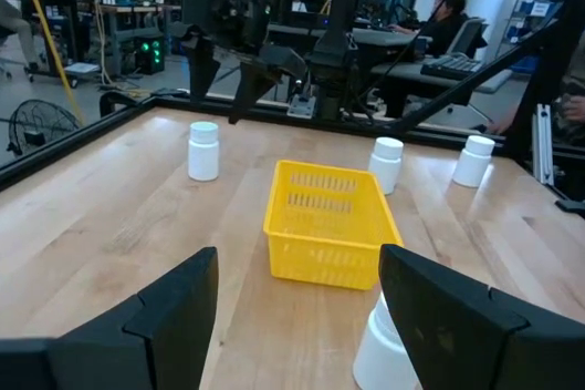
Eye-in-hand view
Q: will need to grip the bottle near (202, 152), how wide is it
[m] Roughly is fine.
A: 0.04 meters
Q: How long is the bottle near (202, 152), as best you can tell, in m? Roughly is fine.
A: 0.08 meters
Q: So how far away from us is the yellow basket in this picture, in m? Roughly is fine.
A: 0.42 meters
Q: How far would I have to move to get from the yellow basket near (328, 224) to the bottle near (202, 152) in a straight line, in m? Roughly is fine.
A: 0.19 meters
